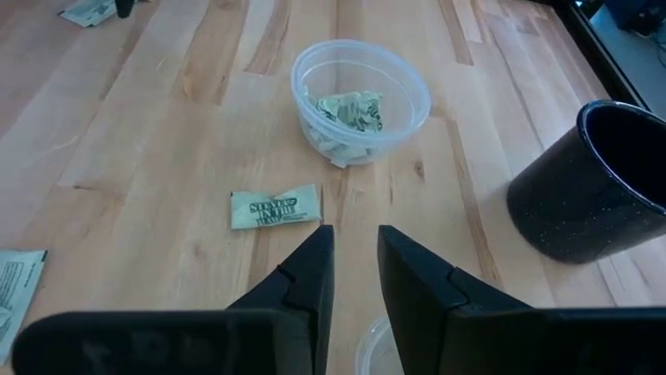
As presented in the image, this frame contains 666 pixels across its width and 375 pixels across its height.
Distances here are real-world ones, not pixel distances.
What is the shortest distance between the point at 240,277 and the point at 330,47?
0.18 meters

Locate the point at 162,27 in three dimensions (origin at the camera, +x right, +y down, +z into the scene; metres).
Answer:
(-0.160, -0.151, 0.320)

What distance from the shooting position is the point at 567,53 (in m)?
0.46

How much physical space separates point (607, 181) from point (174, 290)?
0.27m

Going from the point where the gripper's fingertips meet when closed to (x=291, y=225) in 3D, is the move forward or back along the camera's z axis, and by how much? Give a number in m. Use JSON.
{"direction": "forward", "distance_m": 0.126}

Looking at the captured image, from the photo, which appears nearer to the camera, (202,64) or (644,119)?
(644,119)

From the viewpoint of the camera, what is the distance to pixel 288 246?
0.23 metres

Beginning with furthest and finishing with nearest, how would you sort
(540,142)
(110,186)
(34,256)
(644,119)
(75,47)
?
(540,142), (75,47), (644,119), (110,186), (34,256)

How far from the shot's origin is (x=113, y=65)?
28.3 cm

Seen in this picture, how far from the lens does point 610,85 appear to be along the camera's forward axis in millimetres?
423

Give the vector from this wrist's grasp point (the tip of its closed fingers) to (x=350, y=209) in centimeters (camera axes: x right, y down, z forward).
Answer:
(0.4, -0.1, 14.3)

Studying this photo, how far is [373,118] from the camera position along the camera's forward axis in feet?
0.88

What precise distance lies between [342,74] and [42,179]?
0.23 meters

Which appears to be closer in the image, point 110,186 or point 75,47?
point 110,186

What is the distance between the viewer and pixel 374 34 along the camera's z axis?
0.39m

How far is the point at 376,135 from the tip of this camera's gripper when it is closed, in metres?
0.13

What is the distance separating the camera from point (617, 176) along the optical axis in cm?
19.9

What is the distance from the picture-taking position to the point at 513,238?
0.880 feet

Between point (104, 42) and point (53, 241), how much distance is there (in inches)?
7.44

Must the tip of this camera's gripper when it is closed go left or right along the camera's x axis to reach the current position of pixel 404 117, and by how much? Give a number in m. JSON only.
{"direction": "right", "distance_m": 0.047}

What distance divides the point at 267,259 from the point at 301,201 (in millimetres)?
48

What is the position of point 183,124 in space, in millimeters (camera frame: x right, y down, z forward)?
(-115, -48, 264)

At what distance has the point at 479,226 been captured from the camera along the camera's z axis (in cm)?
26.8

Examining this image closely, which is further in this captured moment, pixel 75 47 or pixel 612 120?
pixel 75 47

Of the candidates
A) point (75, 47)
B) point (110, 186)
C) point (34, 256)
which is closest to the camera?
point (34, 256)

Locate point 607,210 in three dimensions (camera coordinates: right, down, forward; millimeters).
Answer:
(175, 16, 212)

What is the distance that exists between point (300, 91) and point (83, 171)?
156mm
